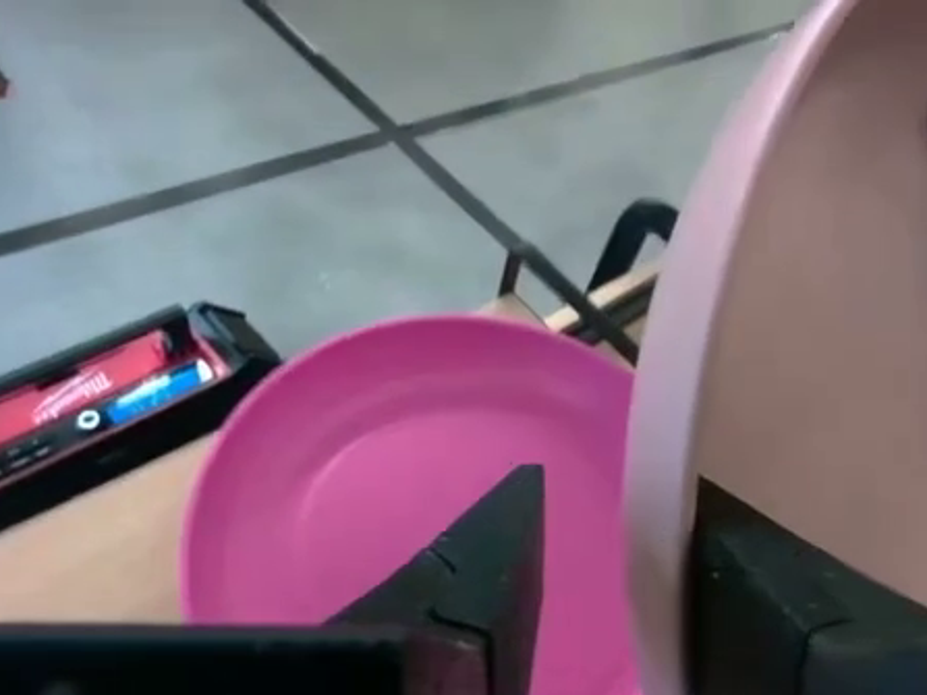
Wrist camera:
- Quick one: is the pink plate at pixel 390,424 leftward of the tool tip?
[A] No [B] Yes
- [B]
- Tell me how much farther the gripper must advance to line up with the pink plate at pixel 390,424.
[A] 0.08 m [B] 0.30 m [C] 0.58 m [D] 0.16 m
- [D]
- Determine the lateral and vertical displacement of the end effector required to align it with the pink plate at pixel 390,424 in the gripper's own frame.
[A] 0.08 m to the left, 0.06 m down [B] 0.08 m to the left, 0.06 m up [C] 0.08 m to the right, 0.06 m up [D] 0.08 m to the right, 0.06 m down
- [A]
